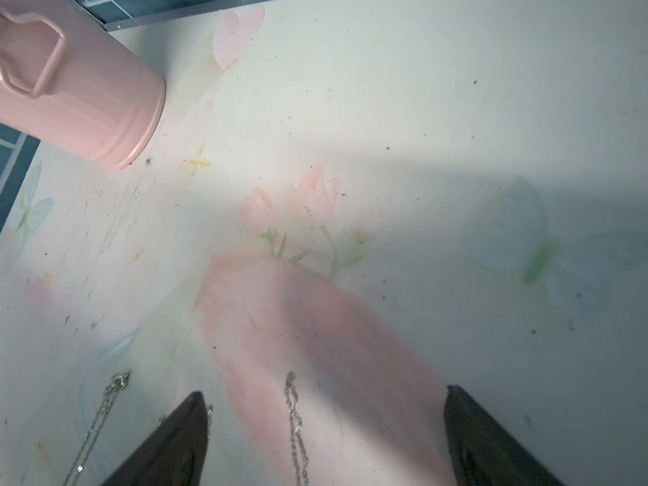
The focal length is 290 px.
Question: Horizontally speaking, is the pink cup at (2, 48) right of the tool tip?
Answer: No

